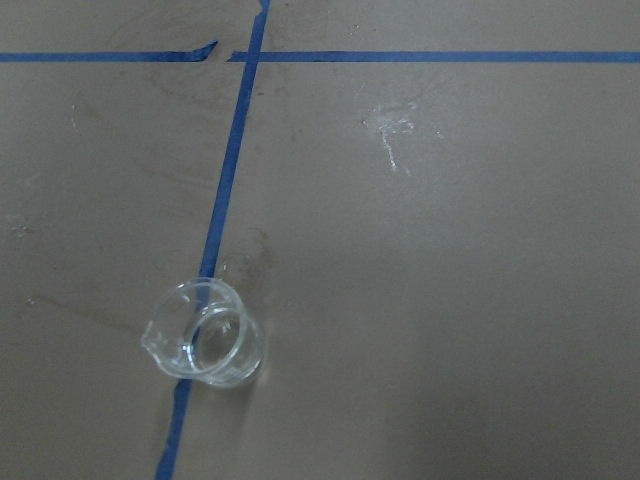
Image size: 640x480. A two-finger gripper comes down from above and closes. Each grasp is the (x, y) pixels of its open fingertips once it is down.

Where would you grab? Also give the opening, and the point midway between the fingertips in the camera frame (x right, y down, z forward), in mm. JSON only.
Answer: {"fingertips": [[167, 393], [245, 275]], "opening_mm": 83, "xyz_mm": [-69, 57, 283]}

